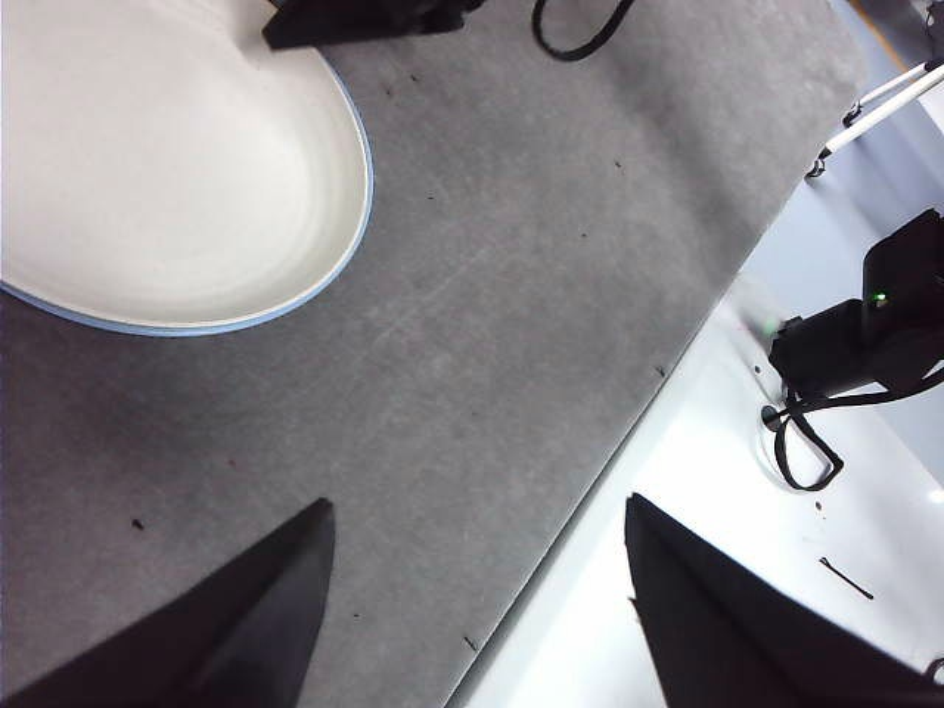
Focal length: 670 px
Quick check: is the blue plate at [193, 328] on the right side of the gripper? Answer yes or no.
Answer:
No
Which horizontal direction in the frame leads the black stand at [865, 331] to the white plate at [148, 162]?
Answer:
Left
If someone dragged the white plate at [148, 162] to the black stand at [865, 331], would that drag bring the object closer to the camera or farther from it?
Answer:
Farther
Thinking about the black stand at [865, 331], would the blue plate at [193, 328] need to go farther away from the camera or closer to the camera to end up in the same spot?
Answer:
Farther
